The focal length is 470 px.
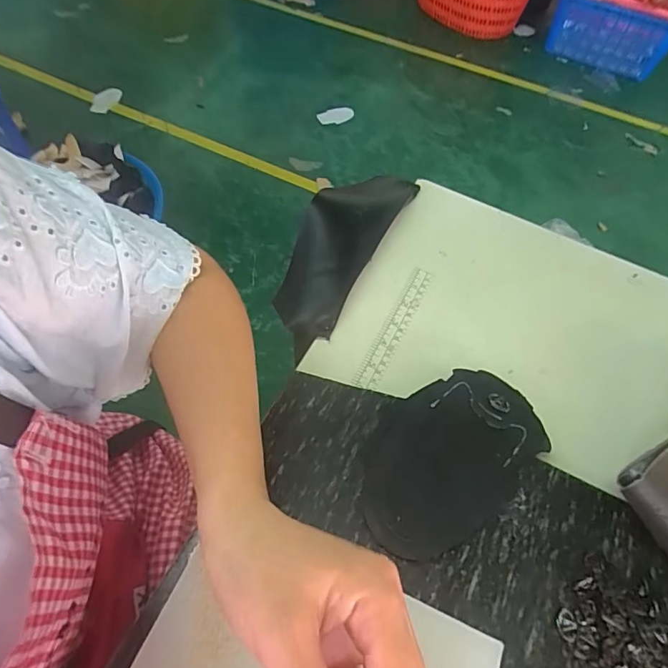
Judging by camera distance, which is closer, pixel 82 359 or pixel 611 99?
pixel 82 359

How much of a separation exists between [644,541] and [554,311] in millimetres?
207

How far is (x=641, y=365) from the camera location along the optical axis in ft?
1.440

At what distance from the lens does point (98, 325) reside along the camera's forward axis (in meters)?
0.282

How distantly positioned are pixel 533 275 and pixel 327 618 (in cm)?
39.7

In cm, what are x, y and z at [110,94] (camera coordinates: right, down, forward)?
(-75.6, -81.1, 155.7)

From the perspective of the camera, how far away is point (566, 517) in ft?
1.149

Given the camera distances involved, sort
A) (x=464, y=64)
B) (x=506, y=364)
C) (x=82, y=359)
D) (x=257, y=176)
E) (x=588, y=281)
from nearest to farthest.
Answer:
(x=82, y=359) < (x=506, y=364) < (x=588, y=281) < (x=257, y=176) < (x=464, y=64)

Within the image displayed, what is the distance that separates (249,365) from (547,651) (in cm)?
26.5

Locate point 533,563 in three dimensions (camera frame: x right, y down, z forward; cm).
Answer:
(14.0, 16.1, 33.3)

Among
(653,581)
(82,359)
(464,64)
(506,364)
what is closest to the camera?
(82,359)

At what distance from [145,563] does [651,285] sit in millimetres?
569

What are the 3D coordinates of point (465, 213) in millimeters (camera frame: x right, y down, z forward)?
(147, -135, 515)

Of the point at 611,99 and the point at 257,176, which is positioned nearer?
the point at 257,176

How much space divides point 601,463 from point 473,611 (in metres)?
0.171

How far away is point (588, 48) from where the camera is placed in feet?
6.746

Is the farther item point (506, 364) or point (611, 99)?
point (611, 99)

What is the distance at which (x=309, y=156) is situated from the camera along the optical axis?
1593mm

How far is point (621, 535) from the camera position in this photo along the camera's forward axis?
1.137 ft

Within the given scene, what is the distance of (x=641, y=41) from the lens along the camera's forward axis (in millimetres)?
1952

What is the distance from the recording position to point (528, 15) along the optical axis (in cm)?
209.7

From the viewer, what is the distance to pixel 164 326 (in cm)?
32.7

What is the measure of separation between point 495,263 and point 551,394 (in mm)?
144
